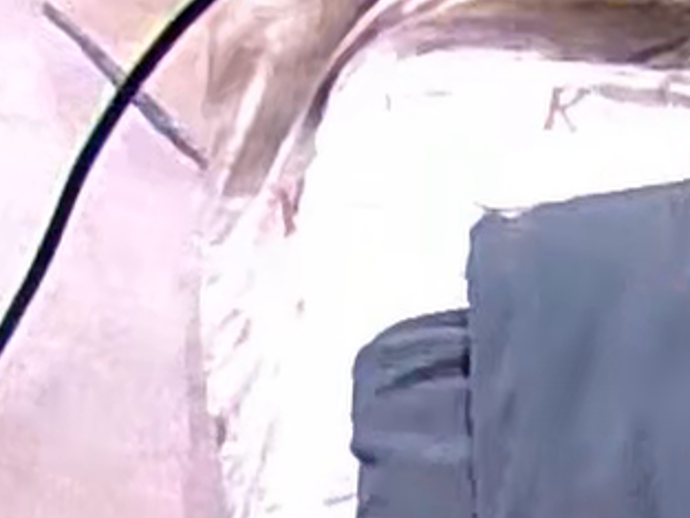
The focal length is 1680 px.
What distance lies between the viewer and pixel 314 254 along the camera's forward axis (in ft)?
3.757

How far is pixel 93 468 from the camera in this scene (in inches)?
59.78

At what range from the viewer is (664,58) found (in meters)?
1.048

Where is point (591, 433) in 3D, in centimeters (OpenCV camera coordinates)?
(10.9, 7.7, 73.9)

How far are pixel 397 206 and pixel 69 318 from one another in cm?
60.5

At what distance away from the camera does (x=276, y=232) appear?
1.166 m

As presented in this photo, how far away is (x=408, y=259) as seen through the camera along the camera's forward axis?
1.109 metres

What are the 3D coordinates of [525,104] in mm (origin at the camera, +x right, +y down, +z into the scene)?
(113, -96, 1057)

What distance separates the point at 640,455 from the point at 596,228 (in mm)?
142

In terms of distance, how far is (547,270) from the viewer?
2.619ft

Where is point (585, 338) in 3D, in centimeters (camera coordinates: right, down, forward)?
(11.0, 3.7, 76.9)

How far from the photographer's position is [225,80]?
124.6 centimetres

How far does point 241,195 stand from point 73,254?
47.8 centimetres

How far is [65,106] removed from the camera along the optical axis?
1.774 metres

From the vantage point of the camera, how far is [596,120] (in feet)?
3.437
